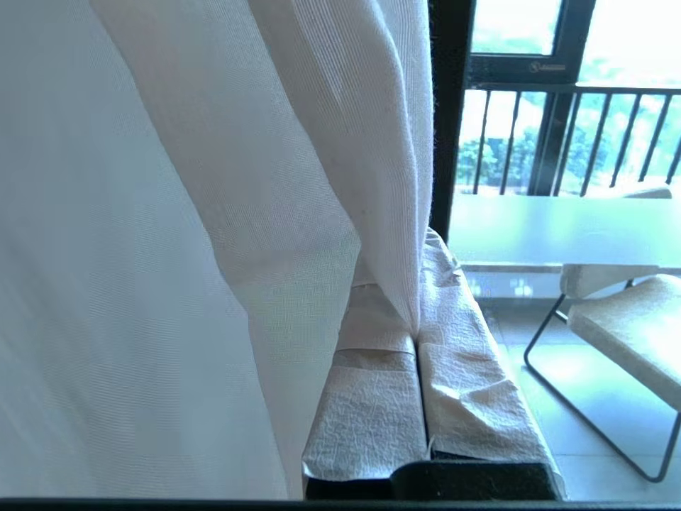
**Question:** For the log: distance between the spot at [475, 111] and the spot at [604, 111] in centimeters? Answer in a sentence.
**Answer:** It's about 55 cm.

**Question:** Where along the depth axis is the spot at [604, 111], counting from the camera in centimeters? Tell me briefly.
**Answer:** Maybe 190 cm.

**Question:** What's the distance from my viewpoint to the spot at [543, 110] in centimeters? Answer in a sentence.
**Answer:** The spot at [543, 110] sits about 191 cm away.

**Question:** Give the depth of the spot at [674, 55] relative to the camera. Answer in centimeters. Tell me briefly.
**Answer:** Approximately 183 cm.

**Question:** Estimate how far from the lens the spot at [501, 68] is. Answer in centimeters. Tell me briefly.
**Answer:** Roughly 183 cm from the viewpoint.

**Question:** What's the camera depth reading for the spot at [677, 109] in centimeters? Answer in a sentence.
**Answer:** It's about 189 cm away.

